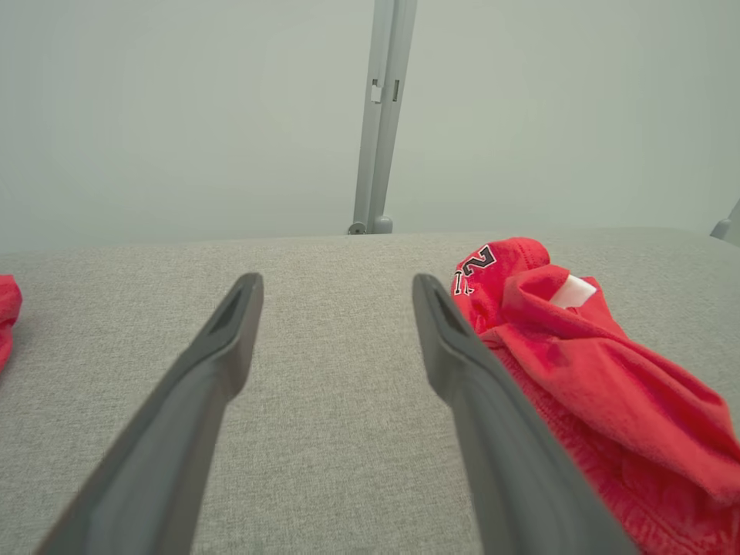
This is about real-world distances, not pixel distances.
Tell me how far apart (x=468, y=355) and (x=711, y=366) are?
13.54 inches

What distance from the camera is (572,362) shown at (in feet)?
0.656

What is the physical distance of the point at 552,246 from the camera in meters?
0.474

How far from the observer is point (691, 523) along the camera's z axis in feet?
0.528

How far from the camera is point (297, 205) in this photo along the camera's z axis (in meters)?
0.700

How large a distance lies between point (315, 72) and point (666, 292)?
544mm

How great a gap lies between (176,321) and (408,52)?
572 mm

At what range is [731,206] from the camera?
102.3 cm

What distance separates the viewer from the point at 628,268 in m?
0.445

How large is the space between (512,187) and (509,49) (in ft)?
0.878

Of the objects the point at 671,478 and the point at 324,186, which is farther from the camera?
the point at 324,186

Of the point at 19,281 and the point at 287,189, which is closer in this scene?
the point at 19,281

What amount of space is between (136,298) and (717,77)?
111.9 cm

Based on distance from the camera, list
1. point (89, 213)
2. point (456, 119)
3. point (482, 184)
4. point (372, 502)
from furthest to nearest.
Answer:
1. point (482, 184)
2. point (456, 119)
3. point (89, 213)
4. point (372, 502)

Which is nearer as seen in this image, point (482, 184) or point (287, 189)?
point (287, 189)

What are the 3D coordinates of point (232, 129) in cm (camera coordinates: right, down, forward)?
(-22.7, -24.7, 59.2)

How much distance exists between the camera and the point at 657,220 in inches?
38.64

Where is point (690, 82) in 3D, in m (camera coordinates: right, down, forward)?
(0.643, -0.393, 0.787)

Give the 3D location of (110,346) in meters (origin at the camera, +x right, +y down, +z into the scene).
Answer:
(-0.183, 0.049, 0.246)

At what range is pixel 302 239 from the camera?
421 millimetres

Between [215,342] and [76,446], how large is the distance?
0.619 feet

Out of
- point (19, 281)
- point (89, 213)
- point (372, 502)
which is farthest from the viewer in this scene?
point (89, 213)

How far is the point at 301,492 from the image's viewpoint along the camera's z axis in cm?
19.2
